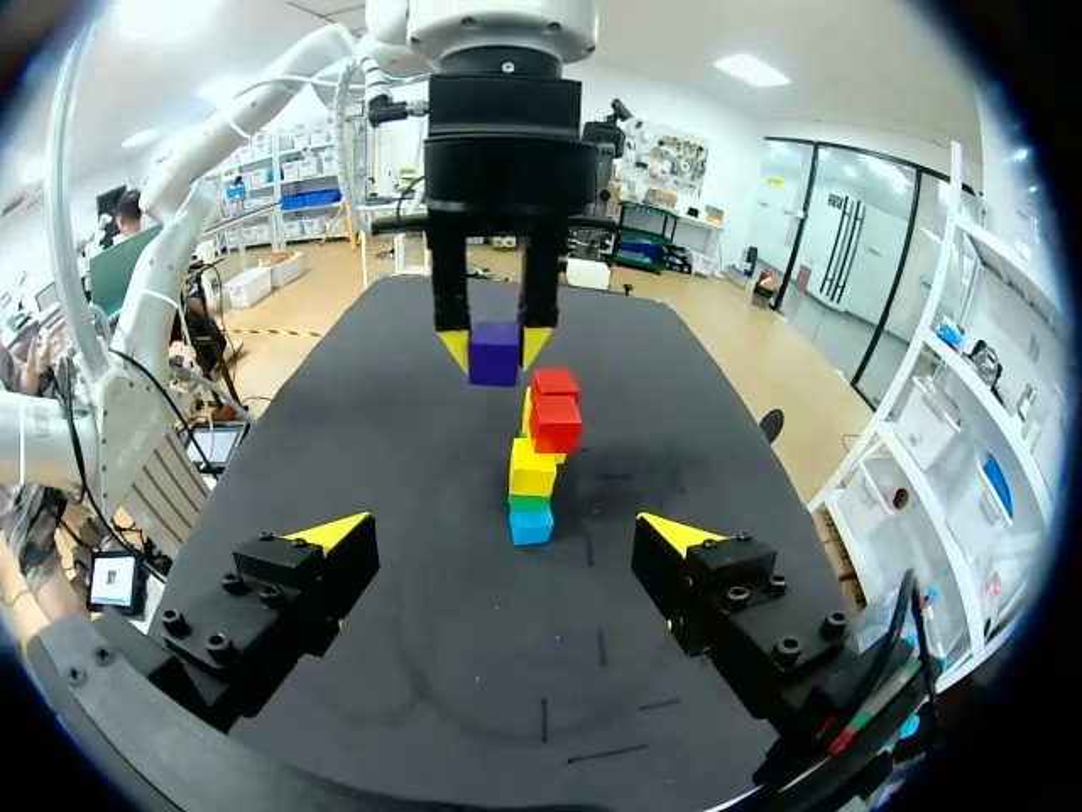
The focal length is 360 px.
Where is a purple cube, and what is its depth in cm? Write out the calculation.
Pixel: (494, 339)
Endpoints: (494, 322), (494, 384)
Apparent size = 384 - 322 = 62 px
Actual size: about 3.9 cm
Distance = focal length * actual size / apparent size = 360 * 3.9 / 62 = 22.6 cm
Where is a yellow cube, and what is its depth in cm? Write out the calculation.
Pixel: (531, 469)
Endpoints: (511, 466), (555, 469)
Apparent size = sqrt((555 - 511)^2 + (469 - 466)^2) = 44 px
Actual size: about 3.1 cm
Distance = focal length * actual size / apparent size = 360 * 3.1 / 44 = 25.4 cm
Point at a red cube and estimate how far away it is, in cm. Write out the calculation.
Pixel: (553, 418)
Endpoints: (557, 396), (557, 452)
Apparent size = 452 - 396 = 56 px
Actual size: about 3.9 cm
Distance = focal length * actual size / apparent size = 360 * 3.9 / 56 = 25.1 cm
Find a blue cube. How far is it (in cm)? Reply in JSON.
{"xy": [531, 525], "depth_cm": 27.0}
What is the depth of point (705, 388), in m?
0.510
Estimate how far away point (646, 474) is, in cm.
36.2
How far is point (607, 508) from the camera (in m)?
0.322
